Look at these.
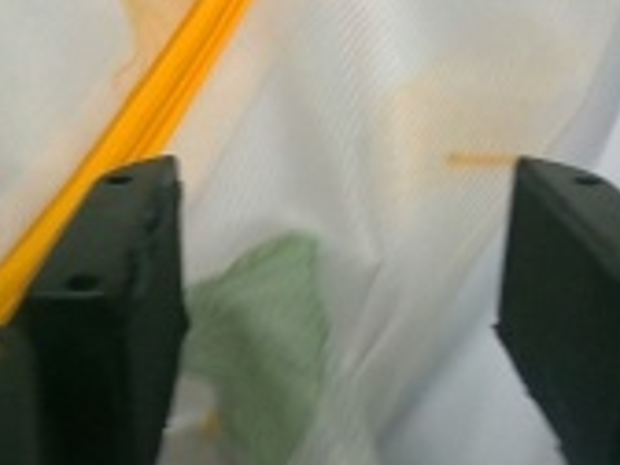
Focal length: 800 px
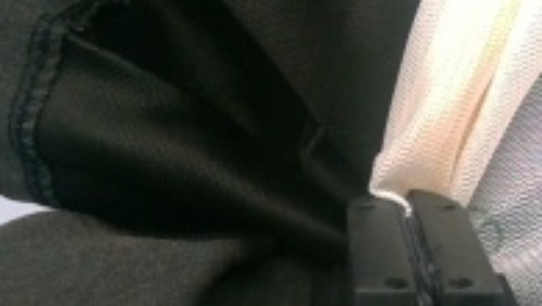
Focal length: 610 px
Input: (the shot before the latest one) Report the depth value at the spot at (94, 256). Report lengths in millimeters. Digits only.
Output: 77
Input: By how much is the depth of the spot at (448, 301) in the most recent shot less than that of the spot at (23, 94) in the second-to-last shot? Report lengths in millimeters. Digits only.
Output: 84
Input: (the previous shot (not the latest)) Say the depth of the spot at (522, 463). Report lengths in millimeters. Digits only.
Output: 127
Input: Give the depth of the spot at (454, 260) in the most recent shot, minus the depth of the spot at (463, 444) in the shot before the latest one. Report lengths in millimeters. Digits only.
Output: -42
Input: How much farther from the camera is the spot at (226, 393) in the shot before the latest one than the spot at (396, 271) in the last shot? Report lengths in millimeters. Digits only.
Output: 33
